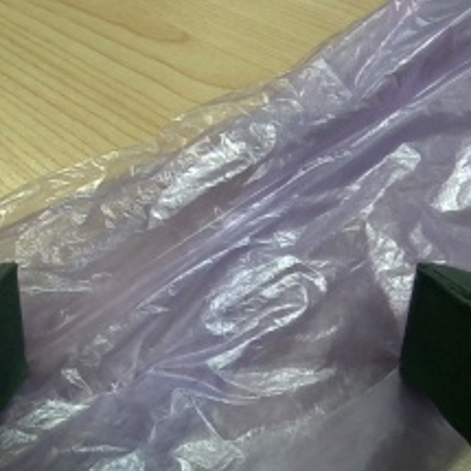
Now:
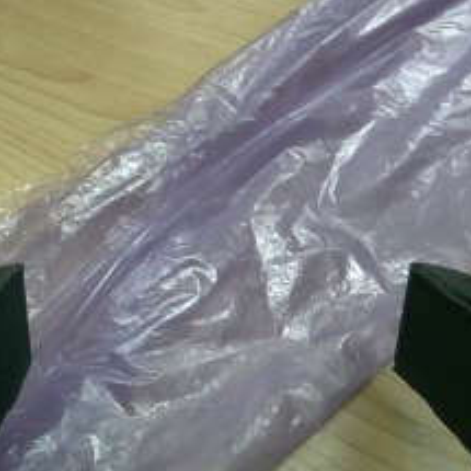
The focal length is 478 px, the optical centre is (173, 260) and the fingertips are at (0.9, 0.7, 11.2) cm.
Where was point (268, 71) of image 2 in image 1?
[387, 51]
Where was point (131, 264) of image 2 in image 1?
[227, 263]
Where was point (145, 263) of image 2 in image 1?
[244, 263]
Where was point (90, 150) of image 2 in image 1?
[185, 122]
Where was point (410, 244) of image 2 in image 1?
out of view
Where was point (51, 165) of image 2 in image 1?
[151, 134]
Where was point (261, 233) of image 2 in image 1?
[376, 239]
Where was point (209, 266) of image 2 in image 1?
[317, 273]
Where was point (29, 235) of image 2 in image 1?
[111, 213]
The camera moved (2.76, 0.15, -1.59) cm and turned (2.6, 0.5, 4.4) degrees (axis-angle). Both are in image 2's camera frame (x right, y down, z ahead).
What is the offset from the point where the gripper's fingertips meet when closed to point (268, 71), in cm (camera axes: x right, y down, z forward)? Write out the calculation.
Match in image 1: (387, 51)
Lens distortion: small
Without the rotation = (387, 51) rotated by (-2.6, -0.5, -4.4) degrees = (363, 62)
Disparity in x = 363 - 268 = 95 px
Pixels from centre = 363 - 173 = 190 px
Depth = (focal length * move right - pixels from centre * move ahead) / disparity = (478 * 2.76 - 190 * (-1.59)) / 95 = (1319.28 - (-302.1)) / 95 = 1621.38 / 95 = 17.1 cm
Right of the camera = (x - centre x) * depth / focal length = (268 - 173) * 17.1 / 478 = 3.4 cm
Down from the camera = (y - centre y) * depth / focal length = (71 - 260) * 17.1 / 478 = -6.8 cm
Offset = (right, down, depth) - fingertips = (3.4, -6.8, 17.1) - (0.9, 0.7, 11.2) = (2.5, -7.5, 5.9) cm
If I closed now, would that point be between the fingertips? no
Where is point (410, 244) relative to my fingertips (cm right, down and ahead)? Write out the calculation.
Match in image 1: out of view, so can't triangulate
Depth: about 12.9 cm
Right of the camera = (x - centre x) * depth / focal length = (410 - 173) * 12.9 / 478 = 6.4 cm
Down from the camera = (y - centre y) * depth / focal length = (244 - 260) * 12.9 / 478 = -0.4 cm
Offset = (right, down, depth) - fingertips = (6.4, -0.4, 12.9) - (0.9, 0.7, 11.2) = (5.5, -1.1, 1.7) cm
If I closed now, would that point be between the fingertips? no
